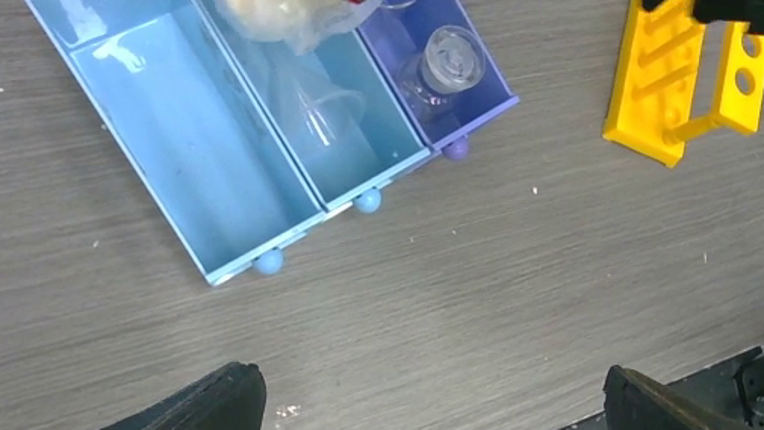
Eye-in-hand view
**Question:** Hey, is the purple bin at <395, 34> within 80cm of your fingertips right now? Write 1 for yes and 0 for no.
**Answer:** 1

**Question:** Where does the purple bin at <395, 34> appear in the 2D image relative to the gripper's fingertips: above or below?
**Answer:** above

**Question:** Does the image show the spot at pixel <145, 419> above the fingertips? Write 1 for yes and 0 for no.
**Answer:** 0

